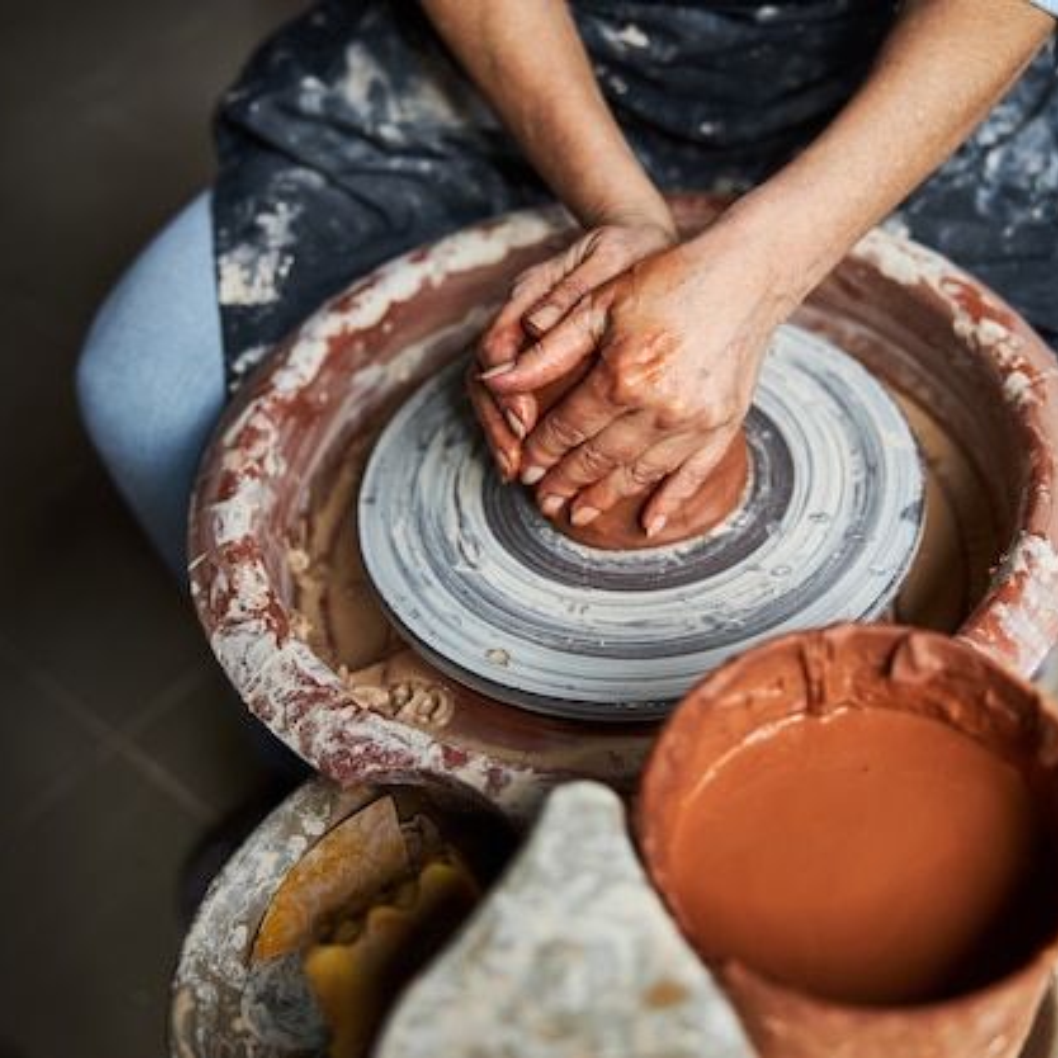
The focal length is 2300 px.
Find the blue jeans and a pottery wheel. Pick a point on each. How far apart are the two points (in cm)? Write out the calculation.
Blue jeans: pixel (189, 397), depth ≈ 135.3 cm
Pottery wheel: pixel (643, 597), depth ≈ 113.9 cm
Difference across the image ≈ 28.6 cm
Depth difference = 135.3 - 113.9 = 21.4 cm
Straight-line distance = sqrt(difference across the image^2 + depth difference^2) = sqrt(28.6^2 + 21.4^2) = 35.7 cm
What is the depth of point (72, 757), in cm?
164.5
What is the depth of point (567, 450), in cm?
111.2
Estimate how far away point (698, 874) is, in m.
0.900
